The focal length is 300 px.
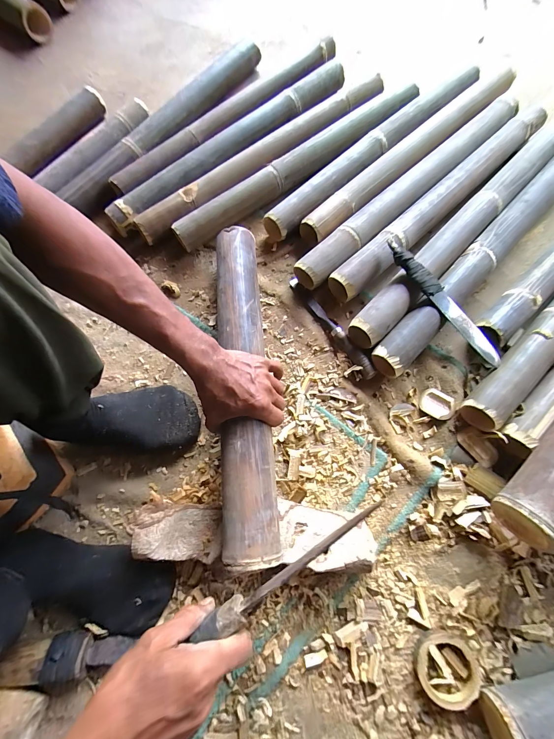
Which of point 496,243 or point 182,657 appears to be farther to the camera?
point 496,243

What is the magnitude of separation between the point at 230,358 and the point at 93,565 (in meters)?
0.33

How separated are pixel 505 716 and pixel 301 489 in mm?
332

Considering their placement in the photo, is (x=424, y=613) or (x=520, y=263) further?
(x=520, y=263)

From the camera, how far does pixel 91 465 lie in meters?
0.49

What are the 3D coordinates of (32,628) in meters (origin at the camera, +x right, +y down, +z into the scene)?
(-0.348, 0.368, 0.421)

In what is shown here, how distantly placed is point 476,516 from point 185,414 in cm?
48.1

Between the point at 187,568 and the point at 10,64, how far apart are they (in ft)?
4.08

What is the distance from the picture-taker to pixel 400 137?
0.64 meters

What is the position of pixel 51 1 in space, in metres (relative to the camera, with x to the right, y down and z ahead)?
(-0.606, -0.989, 0.795)

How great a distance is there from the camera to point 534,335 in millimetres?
491

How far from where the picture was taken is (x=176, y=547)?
1.357 feet

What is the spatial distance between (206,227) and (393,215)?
364mm

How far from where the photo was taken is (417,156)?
2.040 ft

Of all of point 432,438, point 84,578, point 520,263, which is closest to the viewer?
point 84,578

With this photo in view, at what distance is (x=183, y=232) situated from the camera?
1.829ft

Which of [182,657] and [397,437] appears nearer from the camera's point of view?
[182,657]

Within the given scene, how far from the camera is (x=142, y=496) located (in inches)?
18.69

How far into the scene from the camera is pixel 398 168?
609 mm

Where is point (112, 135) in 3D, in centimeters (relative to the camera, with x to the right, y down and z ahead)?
(-35.5, -50.4, 63.7)

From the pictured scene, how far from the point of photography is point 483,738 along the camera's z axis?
14.83 inches

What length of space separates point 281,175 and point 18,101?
719 millimetres

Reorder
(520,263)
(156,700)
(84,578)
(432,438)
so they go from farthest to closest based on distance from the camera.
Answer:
(520,263), (432,438), (84,578), (156,700)
